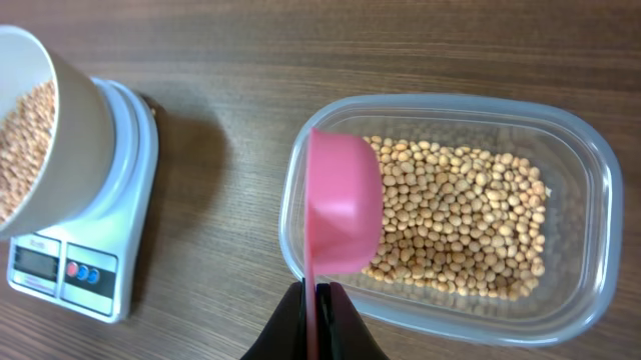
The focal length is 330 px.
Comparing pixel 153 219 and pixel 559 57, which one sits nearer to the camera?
pixel 559 57

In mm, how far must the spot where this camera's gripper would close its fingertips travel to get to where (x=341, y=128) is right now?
122

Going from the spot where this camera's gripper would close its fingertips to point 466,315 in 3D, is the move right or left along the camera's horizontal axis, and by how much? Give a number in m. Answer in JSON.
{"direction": "right", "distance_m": 0.073}

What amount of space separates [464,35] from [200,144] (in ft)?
0.786

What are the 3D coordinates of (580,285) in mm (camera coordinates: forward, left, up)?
(145, -119, -48)

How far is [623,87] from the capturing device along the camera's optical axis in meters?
0.209

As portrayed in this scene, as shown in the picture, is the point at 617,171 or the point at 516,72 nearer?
the point at 617,171

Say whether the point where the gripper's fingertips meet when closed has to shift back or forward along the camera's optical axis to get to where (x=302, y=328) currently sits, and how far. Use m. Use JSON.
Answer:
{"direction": "back", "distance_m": 0.026}

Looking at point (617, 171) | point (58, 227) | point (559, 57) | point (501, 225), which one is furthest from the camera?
point (58, 227)

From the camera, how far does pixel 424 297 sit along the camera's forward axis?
19.1 cm

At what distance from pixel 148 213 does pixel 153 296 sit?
76 mm

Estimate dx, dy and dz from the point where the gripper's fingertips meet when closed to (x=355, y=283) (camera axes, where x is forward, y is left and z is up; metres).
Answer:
(0.090, -0.022, -0.024)

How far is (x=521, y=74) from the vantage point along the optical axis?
22.8 cm

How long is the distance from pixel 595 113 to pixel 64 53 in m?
0.523

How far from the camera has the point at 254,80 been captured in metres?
0.295

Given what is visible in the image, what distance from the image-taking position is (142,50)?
34.4 cm

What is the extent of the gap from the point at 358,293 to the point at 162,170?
9.04 inches

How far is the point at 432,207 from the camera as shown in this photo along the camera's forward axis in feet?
0.666

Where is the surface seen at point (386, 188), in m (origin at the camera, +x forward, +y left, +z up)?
(0.211, -0.045, -0.006)

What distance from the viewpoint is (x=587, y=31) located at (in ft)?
0.723

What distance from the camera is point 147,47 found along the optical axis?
1.123 feet

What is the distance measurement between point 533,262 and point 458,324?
0.226 ft

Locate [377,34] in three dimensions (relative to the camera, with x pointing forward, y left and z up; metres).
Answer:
(0.267, -0.049, 0.120)

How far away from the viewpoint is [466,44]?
243 millimetres

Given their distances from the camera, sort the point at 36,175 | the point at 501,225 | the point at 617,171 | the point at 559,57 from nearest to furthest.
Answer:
the point at 617,171, the point at 501,225, the point at 559,57, the point at 36,175

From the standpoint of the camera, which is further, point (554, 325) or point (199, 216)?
point (199, 216)

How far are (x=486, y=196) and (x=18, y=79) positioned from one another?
0.398 m
